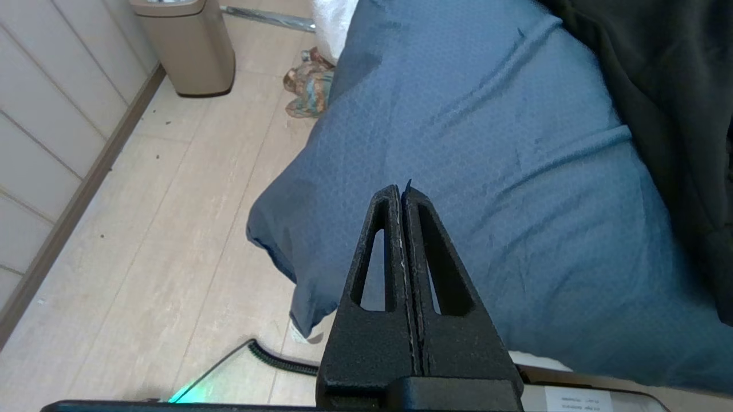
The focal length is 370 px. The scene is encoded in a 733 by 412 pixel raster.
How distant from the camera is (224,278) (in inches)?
41.17

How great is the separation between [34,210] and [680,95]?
50.62 inches

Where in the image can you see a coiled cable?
(275, 357)

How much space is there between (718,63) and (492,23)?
0.20 metres

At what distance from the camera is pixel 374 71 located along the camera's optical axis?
0.40 meters

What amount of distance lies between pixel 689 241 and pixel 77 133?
4.297ft

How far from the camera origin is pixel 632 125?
1.133 feet

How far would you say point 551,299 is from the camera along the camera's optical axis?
1.195 feet

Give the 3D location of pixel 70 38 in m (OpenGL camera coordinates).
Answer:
(-0.747, 0.443, -0.946)

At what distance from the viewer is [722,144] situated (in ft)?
0.94

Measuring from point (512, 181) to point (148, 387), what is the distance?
0.99m

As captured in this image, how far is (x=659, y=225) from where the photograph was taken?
0.32m

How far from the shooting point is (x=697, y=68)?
32.4 cm

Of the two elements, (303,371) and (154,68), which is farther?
(154,68)

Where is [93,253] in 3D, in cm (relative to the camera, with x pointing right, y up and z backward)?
(-77.2, -11.8, -106.1)

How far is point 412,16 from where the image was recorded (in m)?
0.43

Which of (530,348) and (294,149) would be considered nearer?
(530,348)

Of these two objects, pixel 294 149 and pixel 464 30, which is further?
pixel 294 149
